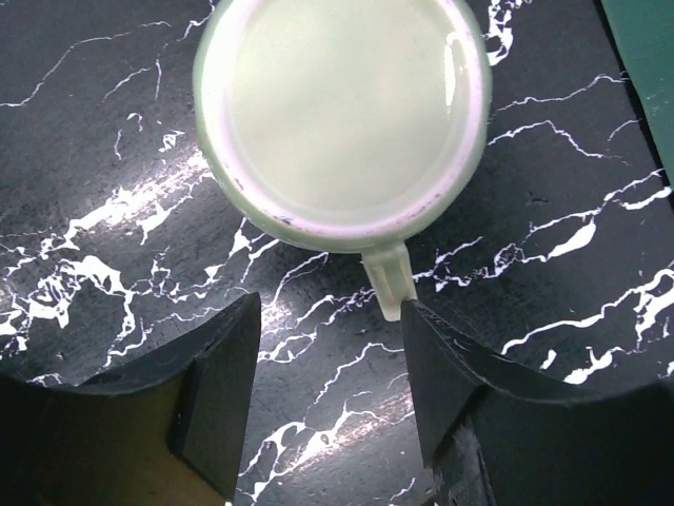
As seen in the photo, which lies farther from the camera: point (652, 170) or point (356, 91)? point (652, 170)
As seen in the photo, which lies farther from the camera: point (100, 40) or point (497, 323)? point (497, 323)
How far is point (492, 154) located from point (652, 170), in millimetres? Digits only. 79
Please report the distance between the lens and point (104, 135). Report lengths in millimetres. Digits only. 187
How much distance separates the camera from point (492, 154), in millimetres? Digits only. 193
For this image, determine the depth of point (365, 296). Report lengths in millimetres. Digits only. 206
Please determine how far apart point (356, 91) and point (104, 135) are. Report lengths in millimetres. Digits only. 142
